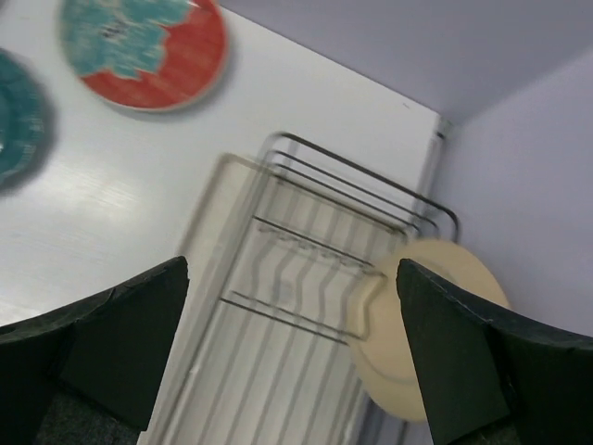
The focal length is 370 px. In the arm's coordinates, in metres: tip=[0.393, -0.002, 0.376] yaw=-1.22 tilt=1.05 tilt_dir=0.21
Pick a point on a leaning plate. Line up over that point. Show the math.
Leaning plate: at (384, 338)
Going straight down, the gripper lands at: (238, 273)
Error right in the image ≈ 0.156 m
Error up in the image ≈ -0.072 m
Image right, in the arm's axes = (cos(yaw), sin(yaw)) = (cos(-1.22), sin(-1.22)) = (0.344, -0.939)
Image up, in the arm's axes = (-sin(yaw), cos(yaw)) = (0.939, 0.344)
Move = error right × image right + error up × image up = 0.156 × (0.344, -0.939) + (-0.072) × (0.939, 0.344) = (-0.014, -0.171) m
Target = tip + move = (0.393, -0.002) + (-0.014, -0.171) = (0.379, -0.173) m
Distance to move = √((-0.014)² + (-0.171)²) = 0.172 m
Lined up before moving (within 0.02 m)? 0.172 ≥ 0.02, so no
